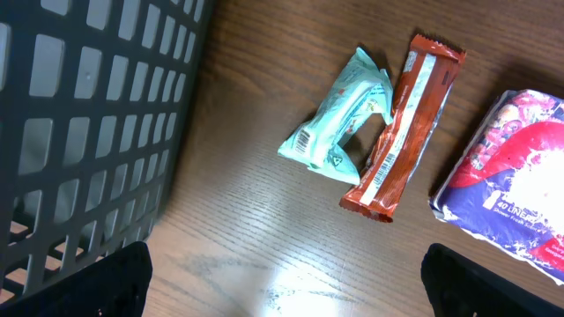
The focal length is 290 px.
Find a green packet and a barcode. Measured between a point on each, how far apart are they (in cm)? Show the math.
Green packet: at (359, 96), depth ≈ 23.9 cm
Barcode: at (384, 168), depth ≈ 26.1 cm
Gap across the image ≈ 6.8 cm
Depth gap = 26.1 - 23.9 = 2.2 cm
Straight-line distance = √(gap across the image² + depth gap²) = √(6.8² + 2.2²) = 7.1 cm
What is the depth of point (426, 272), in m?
0.094
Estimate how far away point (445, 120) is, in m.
0.274
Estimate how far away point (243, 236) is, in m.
0.324
